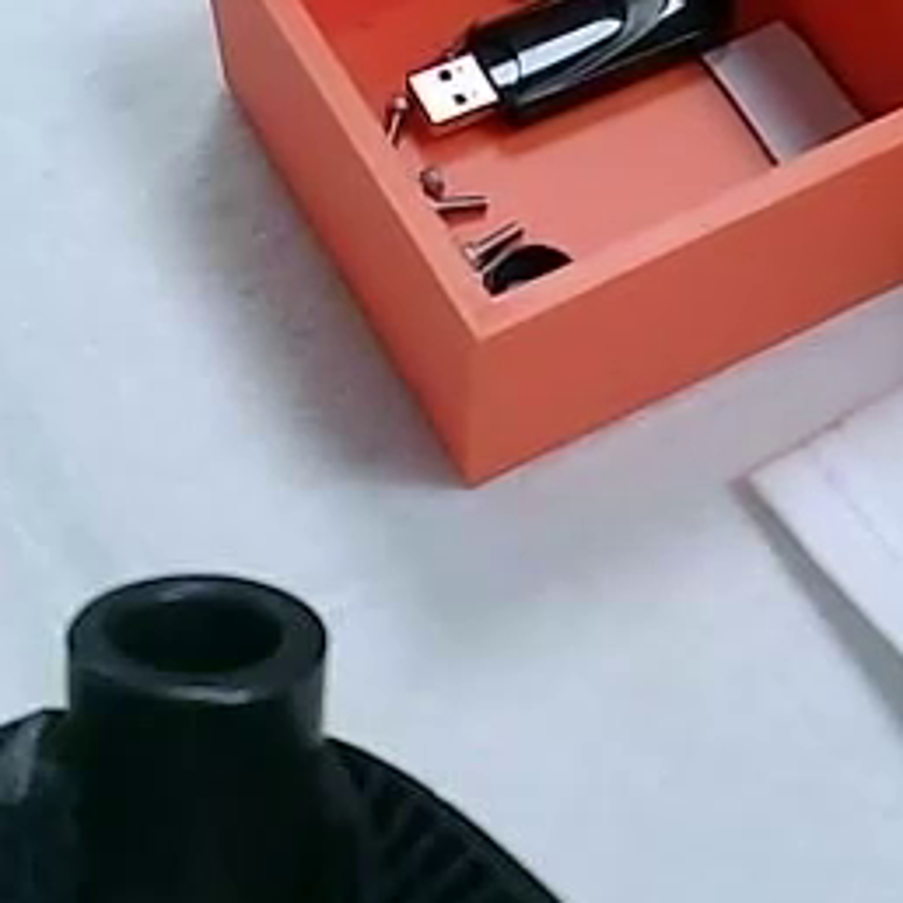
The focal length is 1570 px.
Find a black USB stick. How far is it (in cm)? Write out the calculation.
Pixel: (579, 40)
Opposite edges: (538, 4), (576, 98)
Span in the image = sqrt((576 - 538)^2 + (98 - 4)^2) = 101 px
Physical span: about 1.9 cm
Depth = focal length * physical span / span in the image = 1570 * 1.9 / 101 = 29.5 cm
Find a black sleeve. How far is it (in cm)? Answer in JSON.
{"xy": [194, 827], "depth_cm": 12.6}
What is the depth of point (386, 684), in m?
0.254
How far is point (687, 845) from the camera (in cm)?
23.8
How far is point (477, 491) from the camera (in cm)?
26.5
